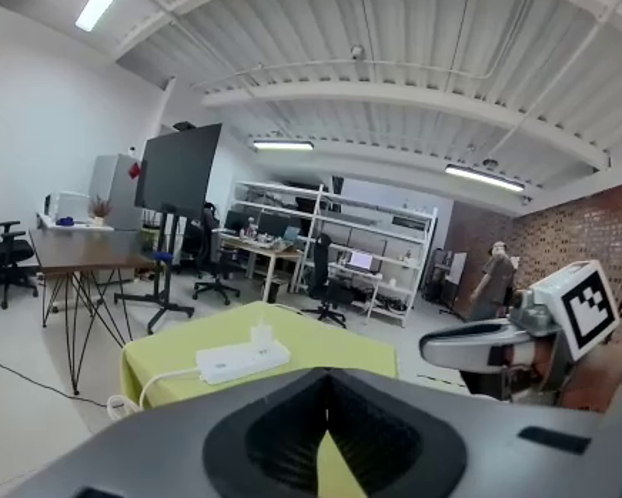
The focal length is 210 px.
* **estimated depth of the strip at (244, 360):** 0.43 meters
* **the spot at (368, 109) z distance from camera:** 2.61 meters
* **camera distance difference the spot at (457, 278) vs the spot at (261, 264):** 0.71 meters
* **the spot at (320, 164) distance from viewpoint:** 4.18 meters
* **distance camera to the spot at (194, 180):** 1.49 meters
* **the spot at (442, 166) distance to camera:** 3.20 meters
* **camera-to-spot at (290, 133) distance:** 4.01 meters
